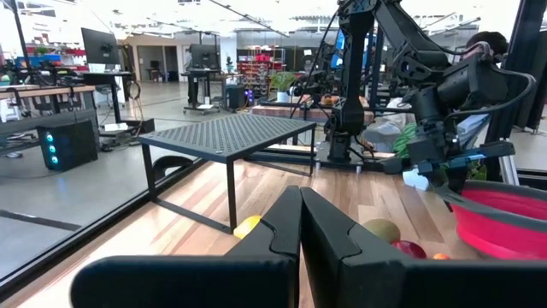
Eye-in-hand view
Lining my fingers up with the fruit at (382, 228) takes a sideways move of 5.7 in to the right.
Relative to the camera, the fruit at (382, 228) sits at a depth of 15.7 in.
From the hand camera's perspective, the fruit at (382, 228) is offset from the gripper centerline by 7.0 in down.
